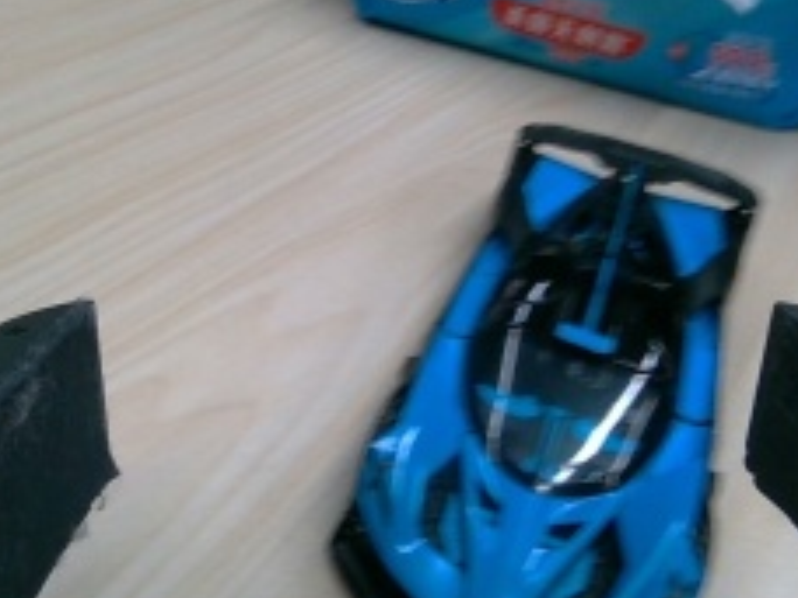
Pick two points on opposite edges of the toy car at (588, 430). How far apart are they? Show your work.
Real size ~ 6.3 cm
Edges: (413, 367), (710, 474)
Apparent size = sqrt((710 - 413)**2 + (474 - 367)**2) = 316 px
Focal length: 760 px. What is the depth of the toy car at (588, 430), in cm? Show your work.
Depth = focal length * real size / apparent size = 760 * 6.3 / 316 = 15.2 cm
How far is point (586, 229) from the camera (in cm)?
19.5
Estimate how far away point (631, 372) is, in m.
0.164
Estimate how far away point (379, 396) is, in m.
0.186
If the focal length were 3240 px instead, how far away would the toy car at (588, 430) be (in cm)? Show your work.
Depth = focal length * real size / apparent size = 3240 * 6.3 / 316 = 64.6 cm
